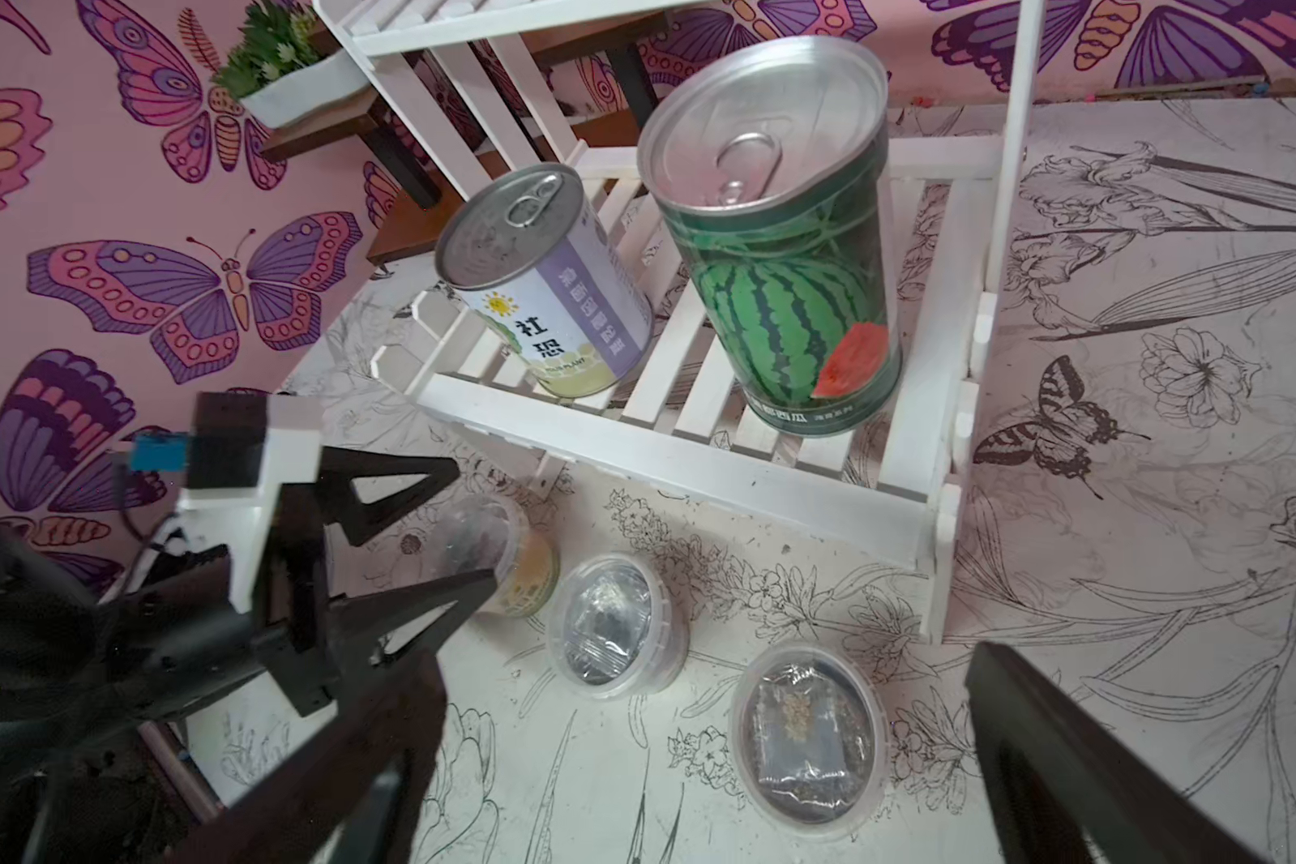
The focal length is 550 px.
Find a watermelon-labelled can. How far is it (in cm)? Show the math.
Location: (761, 156)
Edges: (676, 242), (881, 232)
Size in pixels = sqrt((881 - 676)^2 + (242 - 232)^2) = 205 px
Actual size ≈ 6.1 cm
Distance = focal length * actual size / size in pixels = 550 * 6.1 / 205 = 16.4 cm
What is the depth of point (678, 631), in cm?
31.7
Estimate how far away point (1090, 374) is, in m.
0.34
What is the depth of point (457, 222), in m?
0.26
